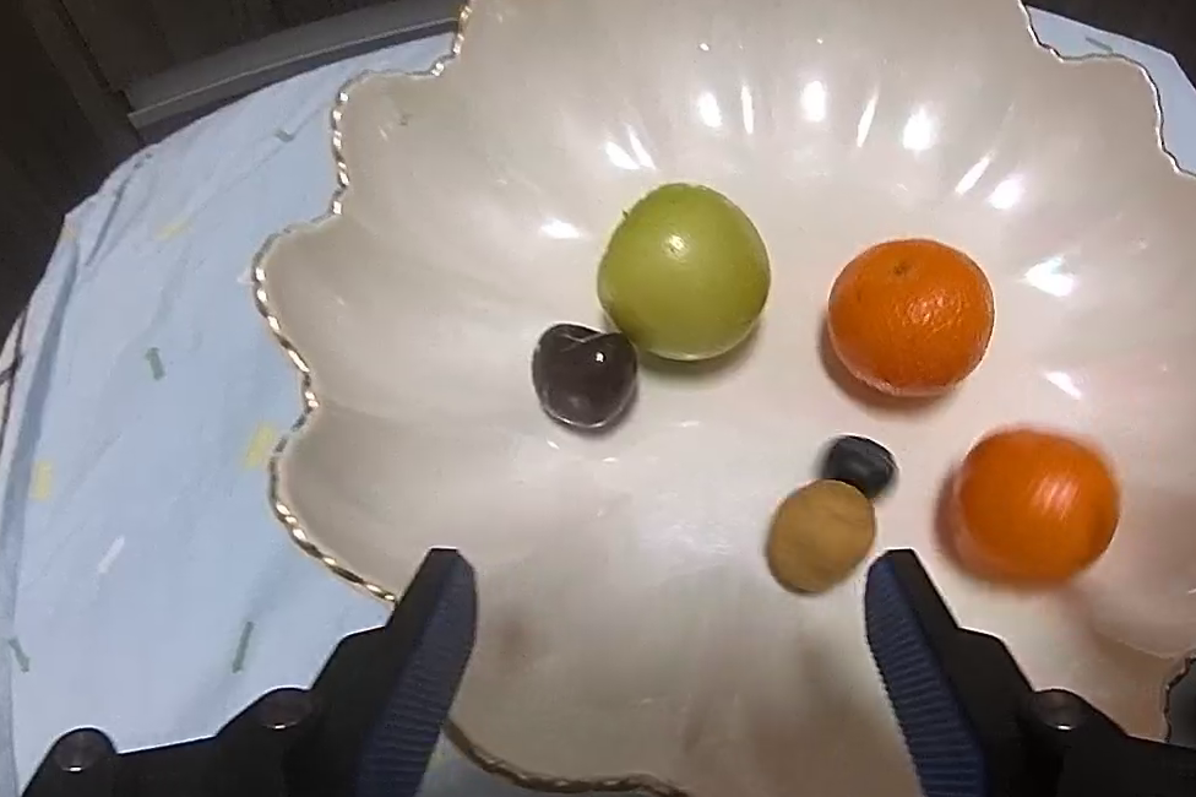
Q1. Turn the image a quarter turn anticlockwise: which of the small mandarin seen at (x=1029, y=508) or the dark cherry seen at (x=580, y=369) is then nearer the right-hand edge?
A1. the small mandarin

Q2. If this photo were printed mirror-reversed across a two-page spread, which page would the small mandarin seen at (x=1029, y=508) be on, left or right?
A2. left

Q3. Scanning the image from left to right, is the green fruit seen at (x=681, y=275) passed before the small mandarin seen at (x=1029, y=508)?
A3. yes

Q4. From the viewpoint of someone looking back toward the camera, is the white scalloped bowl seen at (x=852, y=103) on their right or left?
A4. left

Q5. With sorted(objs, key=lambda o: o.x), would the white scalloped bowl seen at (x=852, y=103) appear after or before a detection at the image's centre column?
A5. after

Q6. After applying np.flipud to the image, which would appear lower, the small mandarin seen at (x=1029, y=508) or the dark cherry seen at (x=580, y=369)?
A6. the dark cherry

